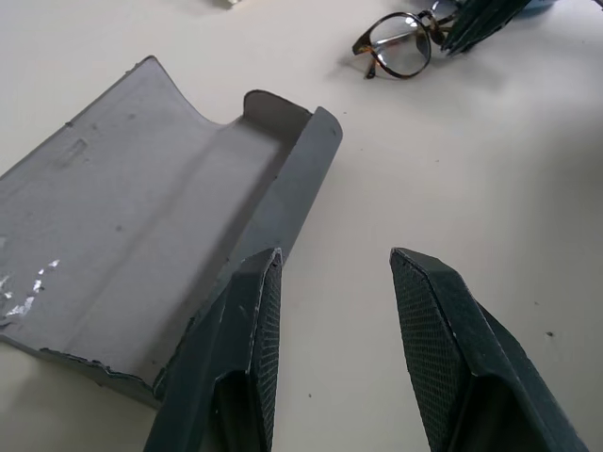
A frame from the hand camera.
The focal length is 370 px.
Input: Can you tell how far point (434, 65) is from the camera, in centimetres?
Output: Depth: 28.2 centimetres.
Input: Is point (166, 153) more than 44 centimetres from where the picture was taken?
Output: nope
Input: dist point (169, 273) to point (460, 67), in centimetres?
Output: Around 26.0 centimetres, point to point.
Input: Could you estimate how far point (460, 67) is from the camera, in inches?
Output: It's about 11.1 inches away.
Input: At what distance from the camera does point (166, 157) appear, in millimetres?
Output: Close to 204 millimetres.
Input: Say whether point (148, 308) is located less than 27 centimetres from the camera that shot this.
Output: yep
